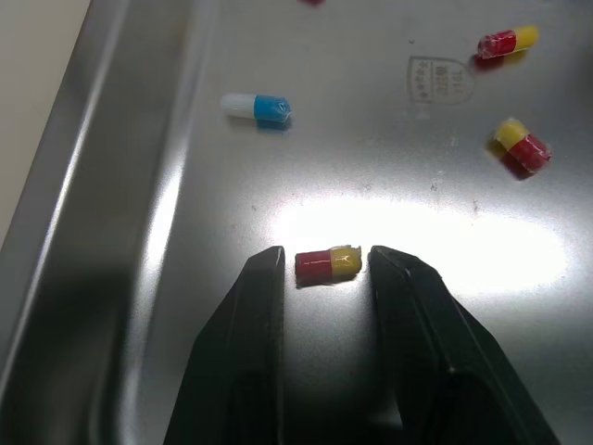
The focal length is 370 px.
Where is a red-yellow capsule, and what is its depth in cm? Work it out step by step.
Pixel: (505, 42)
Edges: (477, 49), (538, 34)
Apparent size = √((538 − 477)² + (49 − 34)²) = 63 px
Physical size ≈ 2.0 cm
Distance = focal length × physical size / apparent size = 370 × 2.0 / 63 = 11.7 cm
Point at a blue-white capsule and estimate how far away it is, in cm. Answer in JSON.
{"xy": [271, 108], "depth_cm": 11.4}
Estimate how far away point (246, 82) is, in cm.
12.8
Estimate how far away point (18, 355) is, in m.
0.075
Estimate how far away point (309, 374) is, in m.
0.096
